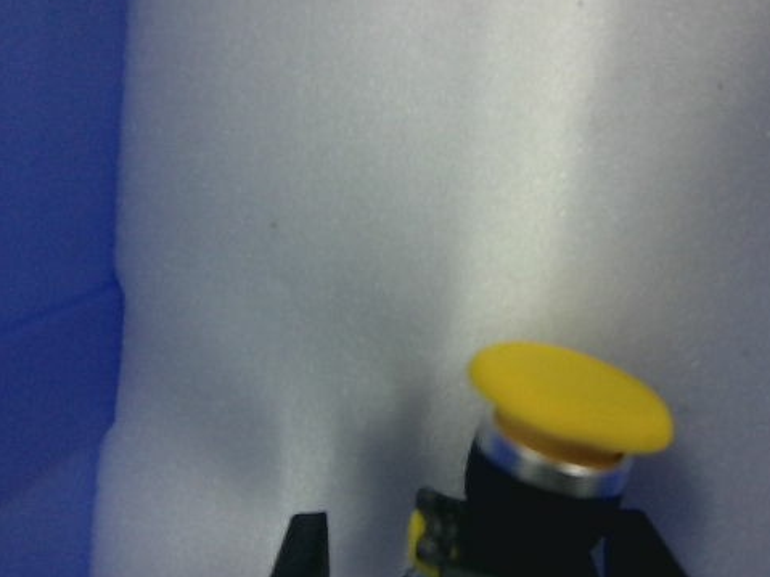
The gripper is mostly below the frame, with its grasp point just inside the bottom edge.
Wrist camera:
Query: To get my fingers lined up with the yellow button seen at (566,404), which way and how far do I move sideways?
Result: 18 mm to the right
